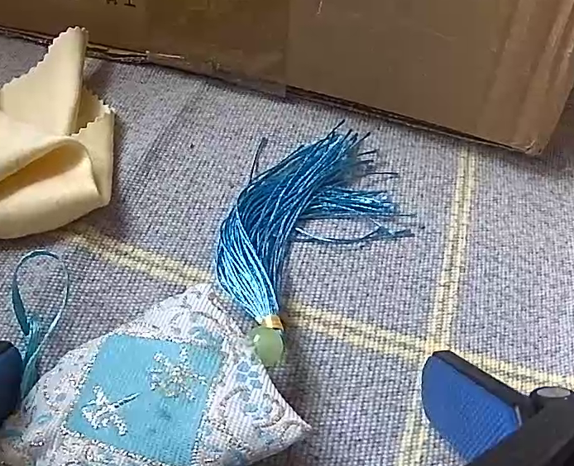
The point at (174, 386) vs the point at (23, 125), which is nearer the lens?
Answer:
The point at (174, 386)
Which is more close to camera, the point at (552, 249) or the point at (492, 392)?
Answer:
The point at (492, 392)
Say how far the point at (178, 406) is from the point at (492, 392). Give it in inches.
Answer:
2.5 inches
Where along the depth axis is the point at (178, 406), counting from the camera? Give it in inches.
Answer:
4.8 inches
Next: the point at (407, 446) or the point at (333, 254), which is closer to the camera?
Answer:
The point at (407, 446)
